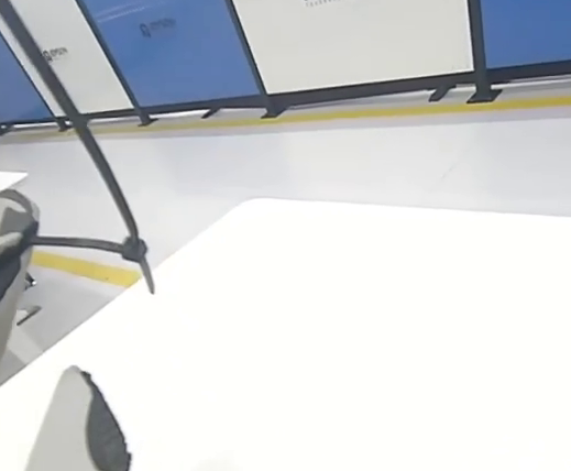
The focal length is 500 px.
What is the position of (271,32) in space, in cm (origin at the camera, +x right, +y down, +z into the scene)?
(-3.0, -109.0, 311.5)

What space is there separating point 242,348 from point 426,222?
0.729 ft

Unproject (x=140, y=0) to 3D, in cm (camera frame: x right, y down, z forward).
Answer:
(-80.9, -135.4, 358.4)

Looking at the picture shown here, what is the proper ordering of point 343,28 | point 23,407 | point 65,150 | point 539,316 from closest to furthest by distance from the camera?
1. point 539,316
2. point 23,407
3. point 343,28
4. point 65,150

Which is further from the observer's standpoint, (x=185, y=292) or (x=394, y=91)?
(x=394, y=91)

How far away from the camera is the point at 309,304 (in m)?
0.466

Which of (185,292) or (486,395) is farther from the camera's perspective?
(185,292)

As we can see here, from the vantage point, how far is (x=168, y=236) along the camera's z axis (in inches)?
95.92

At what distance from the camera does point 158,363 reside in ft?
1.541

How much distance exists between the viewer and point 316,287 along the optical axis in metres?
0.485

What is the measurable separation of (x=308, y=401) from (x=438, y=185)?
66.34 inches

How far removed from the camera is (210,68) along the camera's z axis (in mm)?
3564

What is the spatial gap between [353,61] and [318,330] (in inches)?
105.15

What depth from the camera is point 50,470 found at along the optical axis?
89 mm

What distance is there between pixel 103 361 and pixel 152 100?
12.445ft

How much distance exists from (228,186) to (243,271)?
207.7 cm

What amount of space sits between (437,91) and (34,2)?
299.8 cm

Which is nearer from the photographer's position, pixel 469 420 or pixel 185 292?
pixel 469 420

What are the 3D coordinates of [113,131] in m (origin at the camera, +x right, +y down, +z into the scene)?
(-1.161, -0.671, 4.051)

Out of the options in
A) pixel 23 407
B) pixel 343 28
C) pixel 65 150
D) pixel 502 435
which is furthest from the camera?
pixel 65 150

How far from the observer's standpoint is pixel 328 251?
52.9 cm

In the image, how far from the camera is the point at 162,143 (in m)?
3.480

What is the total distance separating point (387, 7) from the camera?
259.1cm
